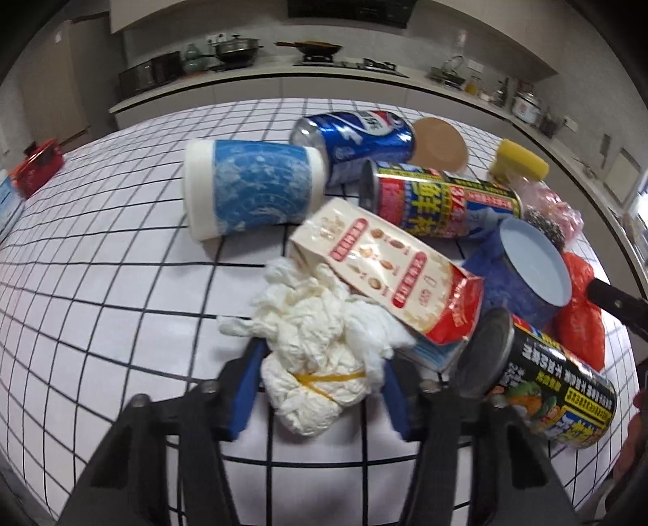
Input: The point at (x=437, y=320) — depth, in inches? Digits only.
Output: 4.1
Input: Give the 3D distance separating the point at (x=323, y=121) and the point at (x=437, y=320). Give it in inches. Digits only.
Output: 6.8
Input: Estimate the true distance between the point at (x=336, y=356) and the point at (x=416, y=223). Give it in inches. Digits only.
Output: 4.3
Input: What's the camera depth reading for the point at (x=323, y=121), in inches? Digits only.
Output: 6.9
